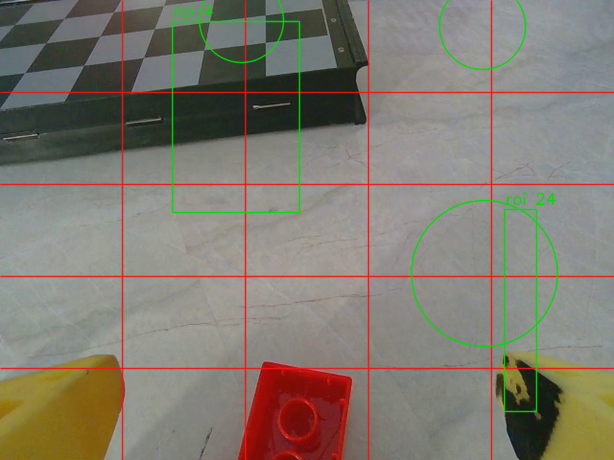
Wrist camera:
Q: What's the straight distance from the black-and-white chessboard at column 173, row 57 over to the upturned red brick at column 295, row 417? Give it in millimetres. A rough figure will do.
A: Estimated: 222 mm.
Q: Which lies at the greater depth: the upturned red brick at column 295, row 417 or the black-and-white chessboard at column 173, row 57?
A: The black-and-white chessboard sits farther back.
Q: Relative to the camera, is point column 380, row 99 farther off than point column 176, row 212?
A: yep
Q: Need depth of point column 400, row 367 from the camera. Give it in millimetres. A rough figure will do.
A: 151 mm or so.
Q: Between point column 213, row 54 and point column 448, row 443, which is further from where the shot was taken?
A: Point column 213, row 54 is the more distant one.
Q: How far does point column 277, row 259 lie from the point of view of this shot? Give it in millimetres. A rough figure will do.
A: Point column 277, row 259 sits about 188 mm away.
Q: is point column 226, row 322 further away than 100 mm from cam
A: yep
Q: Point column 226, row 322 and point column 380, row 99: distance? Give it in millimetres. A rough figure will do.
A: Just about 183 mm.
